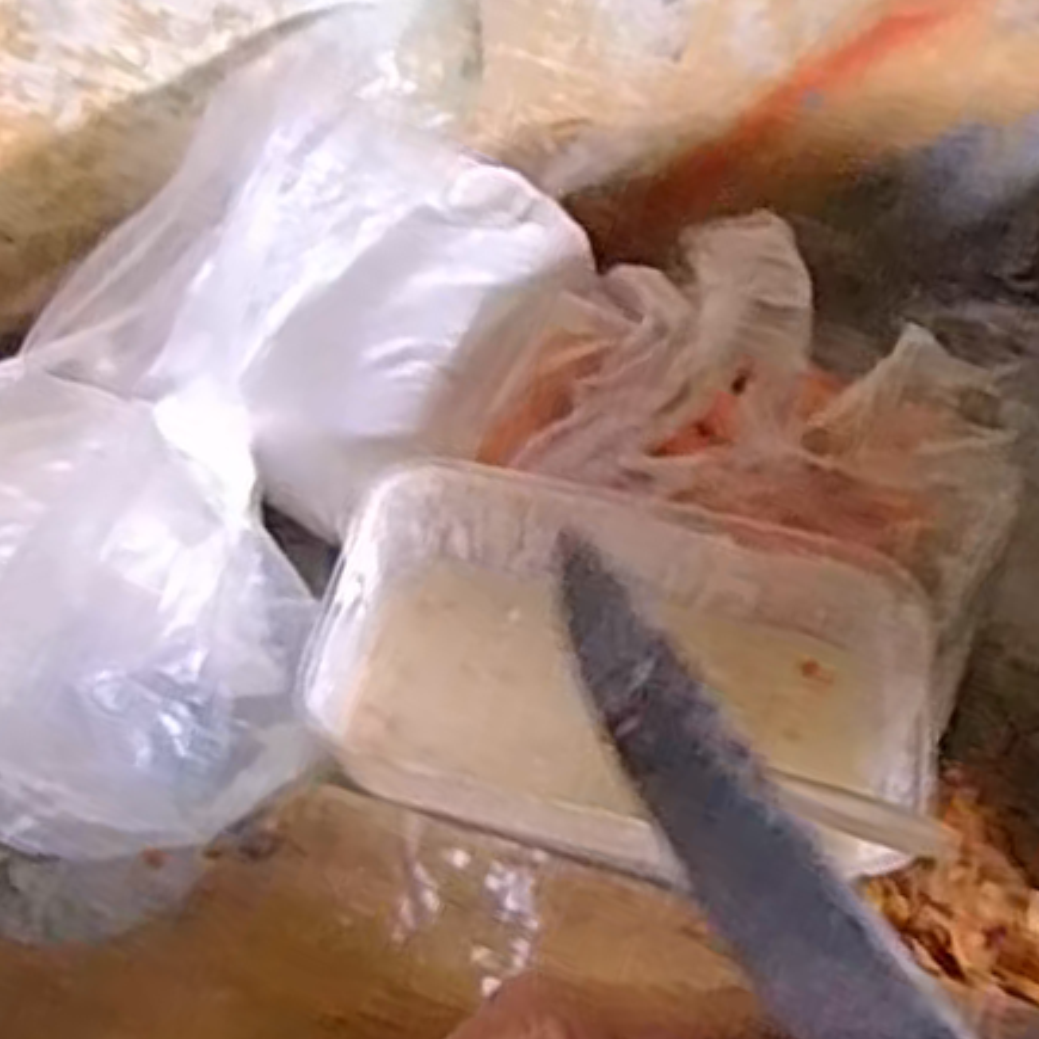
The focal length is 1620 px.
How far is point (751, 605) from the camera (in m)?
0.459
